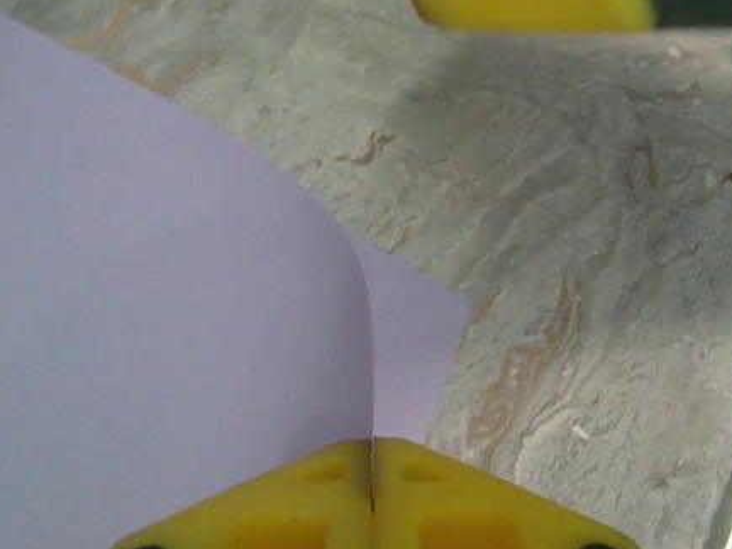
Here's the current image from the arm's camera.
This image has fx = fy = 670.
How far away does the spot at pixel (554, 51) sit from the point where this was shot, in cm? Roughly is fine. around 18 cm
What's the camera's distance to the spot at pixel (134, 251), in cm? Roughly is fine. around 12 cm
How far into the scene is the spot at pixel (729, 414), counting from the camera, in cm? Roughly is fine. around 20 cm
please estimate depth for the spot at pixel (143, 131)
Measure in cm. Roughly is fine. around 13 cm
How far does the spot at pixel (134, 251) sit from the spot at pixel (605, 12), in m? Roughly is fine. around 0.09 m
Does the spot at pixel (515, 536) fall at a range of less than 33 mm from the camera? nope
